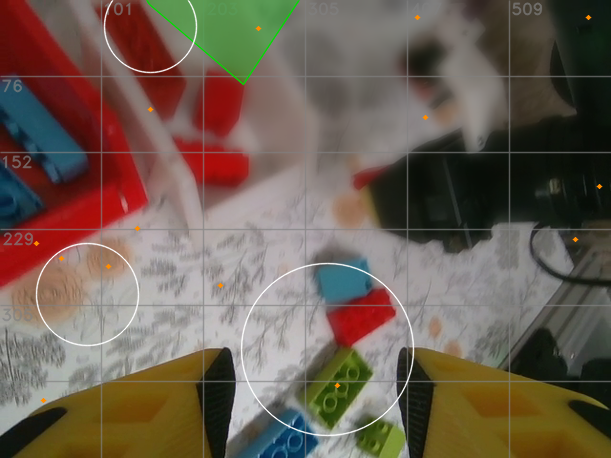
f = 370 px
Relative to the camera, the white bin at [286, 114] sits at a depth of 11.7 inches.
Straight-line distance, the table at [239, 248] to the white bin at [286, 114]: 4.6 inches.
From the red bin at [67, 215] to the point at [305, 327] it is 8.0 inches.
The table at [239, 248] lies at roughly 12.5 inches from the camera.
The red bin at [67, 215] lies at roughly 8.7 inches from the camera.
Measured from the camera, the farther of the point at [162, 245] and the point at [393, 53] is the point at [393, 53].
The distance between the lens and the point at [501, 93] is 8.8 inches.
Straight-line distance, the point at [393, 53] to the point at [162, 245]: 14.4 inches.
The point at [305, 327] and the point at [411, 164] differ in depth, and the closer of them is the point at [411, 164].
